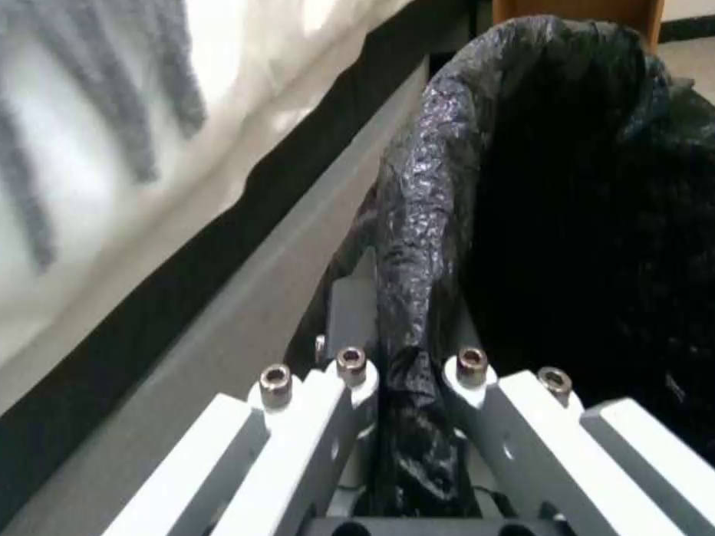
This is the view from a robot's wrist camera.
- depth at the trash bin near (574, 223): 18.5 centimetres
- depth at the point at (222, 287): 39.5 centimetres
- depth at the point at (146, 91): 23.6 centimetres
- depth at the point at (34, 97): 19.4 centimetres
